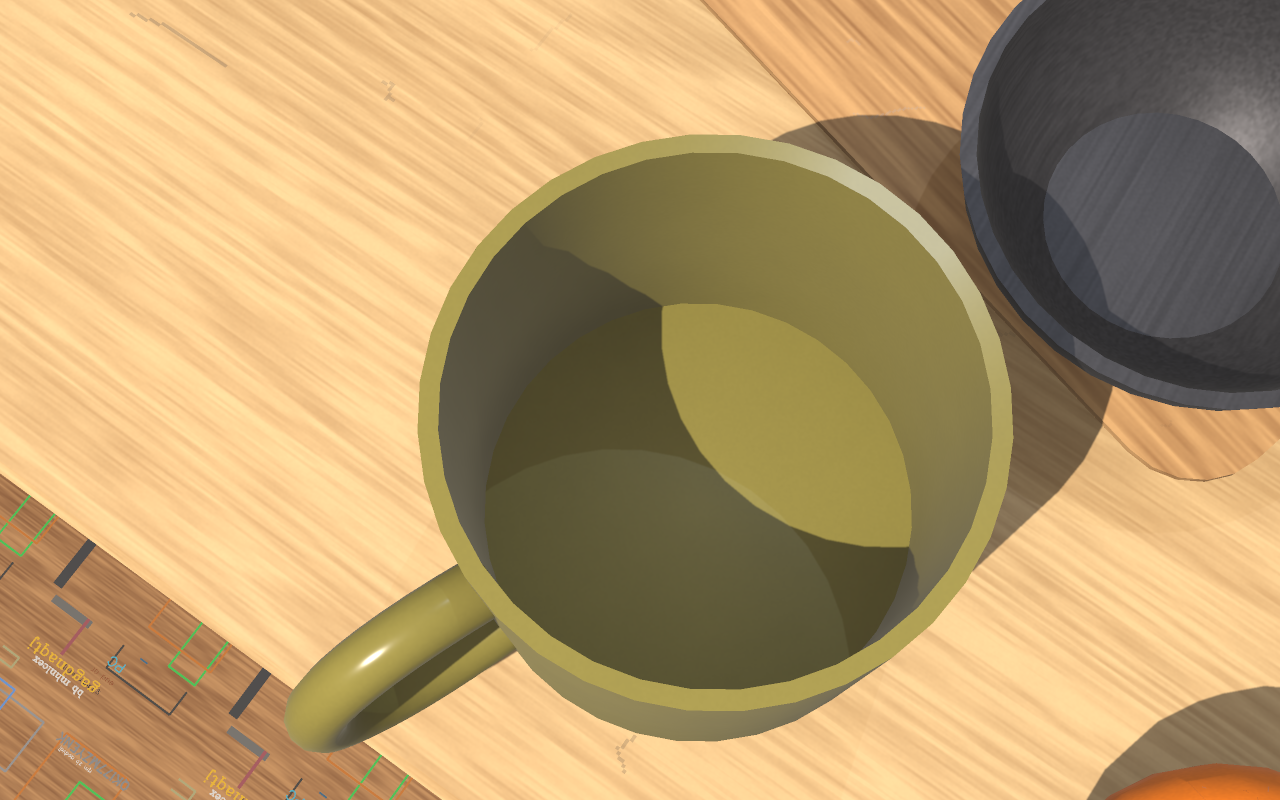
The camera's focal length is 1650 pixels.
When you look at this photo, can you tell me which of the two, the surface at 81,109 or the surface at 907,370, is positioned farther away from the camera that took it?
surface at 81,109
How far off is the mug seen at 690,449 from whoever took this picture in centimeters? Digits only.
31.4
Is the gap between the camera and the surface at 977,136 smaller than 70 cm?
yes
